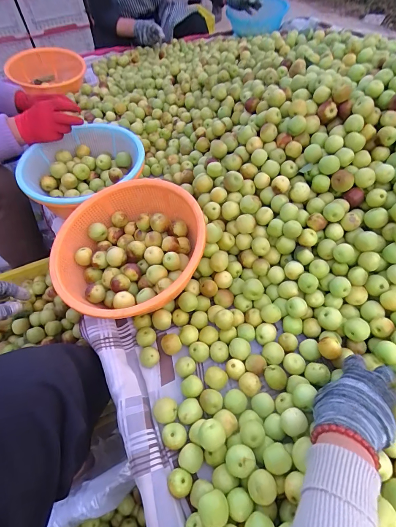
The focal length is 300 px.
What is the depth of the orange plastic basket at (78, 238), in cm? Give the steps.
Endpoints: (51, 247), (205, 247)
True size: about 27.2 cm
Size in pixels = 205 - 51 = 154 px
Depth = focal length * true size / size in pixels = 300 * 27.2 / 154 = 53.0 cm
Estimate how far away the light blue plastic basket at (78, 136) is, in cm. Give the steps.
Endpoints: (21, 189), (139, 138)
True size: about 29.6 cm
Size in pixels = sqrt((139 - 21)^2 + (189 - 138)^2) = 129 px
Depth = focal length * true size / size in pixels = 300 * 29.6 / 129 = 68.8 cm
